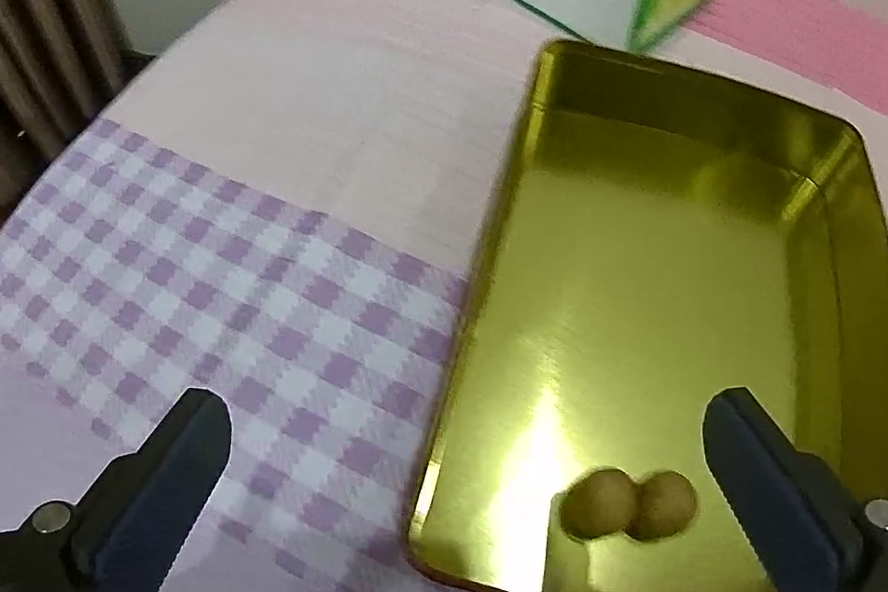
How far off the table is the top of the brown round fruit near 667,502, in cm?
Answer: Approx. 2.2 cm
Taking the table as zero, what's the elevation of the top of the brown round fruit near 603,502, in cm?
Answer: Approx. 2.3 cm
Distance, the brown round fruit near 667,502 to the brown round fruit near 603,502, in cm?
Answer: Approx. 2.3 cm
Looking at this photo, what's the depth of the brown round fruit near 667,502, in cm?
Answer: Approx. 17.3 cm
